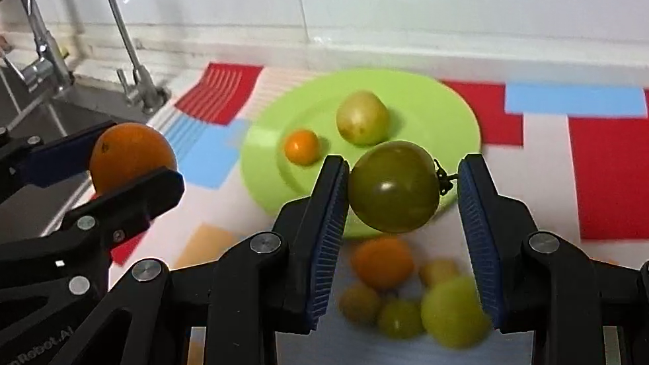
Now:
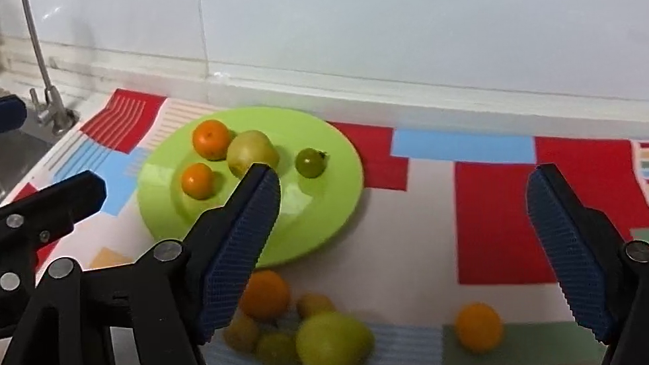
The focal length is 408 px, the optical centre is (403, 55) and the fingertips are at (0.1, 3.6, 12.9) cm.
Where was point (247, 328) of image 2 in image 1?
[368, 299]
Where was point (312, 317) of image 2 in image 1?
[436, 285]
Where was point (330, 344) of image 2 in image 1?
[454, 312]
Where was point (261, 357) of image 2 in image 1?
[383, 329]
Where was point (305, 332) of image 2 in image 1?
[429, 300]
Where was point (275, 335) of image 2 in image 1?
[397, 305]
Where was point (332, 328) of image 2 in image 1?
[457, 294]
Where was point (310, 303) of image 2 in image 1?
[434, 270]
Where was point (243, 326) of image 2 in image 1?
[364, 297]
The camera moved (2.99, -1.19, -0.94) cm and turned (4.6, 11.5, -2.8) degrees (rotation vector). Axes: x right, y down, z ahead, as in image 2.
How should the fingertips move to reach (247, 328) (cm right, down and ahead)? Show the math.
In image 1: (368, 299)
Lens distortion: too large to triangulate
Depth ~ 20.9 cm
Right of the camera ~ -10.2 cm
Down from the camera ~ 17.8 cm
Offset = (right, down, depth) - fingertips = (-10.2, 17.8, 20.9) - (0.1, 3.6, 12.9) = (-10.3, 14.2, 8.0) cm
Between the fingers? no
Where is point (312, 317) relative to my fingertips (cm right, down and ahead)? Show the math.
In image 1: (436, 285)
Lens distortion: too large to triangulate
Depth ~ 21.0 cm
Right of the camera ~ -5.6 cm
Down from the camera ~ 16.2 cm
Offset = (right, down, depth) - fingertips = (-5.6, 16.2, 21.0) - (0.1, 3.6, 12.9) = (-5.7, 12.6, 8.1) cm
Between the fingers? no
